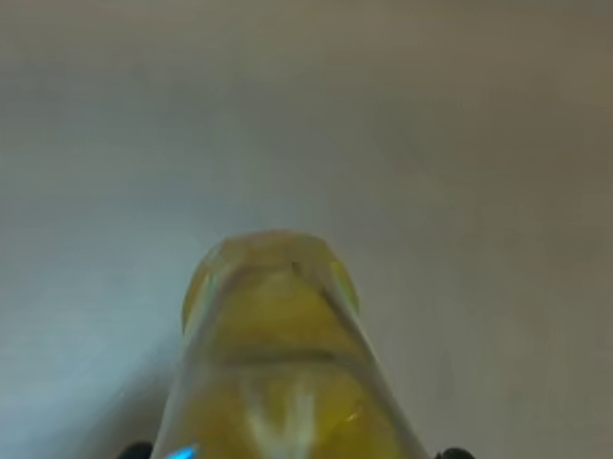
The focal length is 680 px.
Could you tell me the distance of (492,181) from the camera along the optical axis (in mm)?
425

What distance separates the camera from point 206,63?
39.7cm

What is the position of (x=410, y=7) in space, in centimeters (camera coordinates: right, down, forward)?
(7.0, -14.8, 45.3)

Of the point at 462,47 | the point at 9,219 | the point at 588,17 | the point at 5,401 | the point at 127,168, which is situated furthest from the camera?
the point at 588,17

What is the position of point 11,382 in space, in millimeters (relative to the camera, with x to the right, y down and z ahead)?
(-135, 70, 314)

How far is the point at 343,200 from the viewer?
39.2cm

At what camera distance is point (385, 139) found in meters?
0.413

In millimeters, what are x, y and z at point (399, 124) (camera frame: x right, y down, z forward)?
(58, -65, 420)

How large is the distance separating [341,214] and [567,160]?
0.169 m

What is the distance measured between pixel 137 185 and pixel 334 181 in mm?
111

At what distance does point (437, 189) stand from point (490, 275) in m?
0.060

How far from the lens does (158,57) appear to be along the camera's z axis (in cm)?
39.0

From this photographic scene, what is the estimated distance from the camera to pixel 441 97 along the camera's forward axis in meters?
0.436

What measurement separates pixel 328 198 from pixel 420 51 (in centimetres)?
12.8

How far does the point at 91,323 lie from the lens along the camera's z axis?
332 mm

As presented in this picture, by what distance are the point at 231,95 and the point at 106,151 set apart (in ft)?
0.261

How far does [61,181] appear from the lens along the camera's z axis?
35.1cm

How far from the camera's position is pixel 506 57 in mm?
463

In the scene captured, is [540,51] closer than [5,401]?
No

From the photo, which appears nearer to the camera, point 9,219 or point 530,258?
point 9,219

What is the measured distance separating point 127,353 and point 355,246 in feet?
0.447

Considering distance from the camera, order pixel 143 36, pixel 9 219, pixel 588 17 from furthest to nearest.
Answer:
pixel 588 17 → pixel 143 36 → pixel 9 219

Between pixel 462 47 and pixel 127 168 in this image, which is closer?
pixel 127 168
